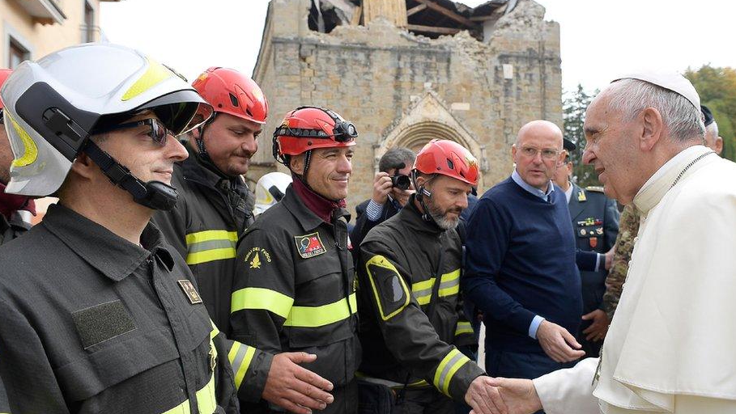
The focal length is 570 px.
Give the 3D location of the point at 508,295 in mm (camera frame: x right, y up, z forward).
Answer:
(1000, -629, 4040)

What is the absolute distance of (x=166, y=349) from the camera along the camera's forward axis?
1713mm

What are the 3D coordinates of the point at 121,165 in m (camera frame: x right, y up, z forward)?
(-0.77, 0.13, 1.79)

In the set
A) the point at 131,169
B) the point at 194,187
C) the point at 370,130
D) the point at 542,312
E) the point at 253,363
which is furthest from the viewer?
the point at 370,130

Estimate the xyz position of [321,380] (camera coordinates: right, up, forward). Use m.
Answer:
(-0.23, -0.86, 2.82)

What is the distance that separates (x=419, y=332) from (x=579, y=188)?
309cm

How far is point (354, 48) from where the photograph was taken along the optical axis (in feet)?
60.0

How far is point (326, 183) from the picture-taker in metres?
3.52

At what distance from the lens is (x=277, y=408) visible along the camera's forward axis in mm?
2954

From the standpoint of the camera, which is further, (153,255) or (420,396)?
(420,396)

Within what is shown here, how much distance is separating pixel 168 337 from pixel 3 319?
459 millimetres

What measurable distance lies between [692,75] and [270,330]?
127 ft

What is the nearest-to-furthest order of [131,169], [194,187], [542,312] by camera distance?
[131,169] → [194,187] → [542,312]

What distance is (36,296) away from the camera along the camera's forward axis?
1495 millimetres

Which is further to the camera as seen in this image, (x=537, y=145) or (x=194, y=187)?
(x=537, y=145)

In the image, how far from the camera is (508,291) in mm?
4208

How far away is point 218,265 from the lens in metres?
3.29

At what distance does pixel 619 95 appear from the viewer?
2.46m

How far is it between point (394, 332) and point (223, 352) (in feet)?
4.48

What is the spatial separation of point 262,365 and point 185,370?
1098 millimetres

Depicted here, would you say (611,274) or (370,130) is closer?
(611,274)

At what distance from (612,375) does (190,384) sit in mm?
1554

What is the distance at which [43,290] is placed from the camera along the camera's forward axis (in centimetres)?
152
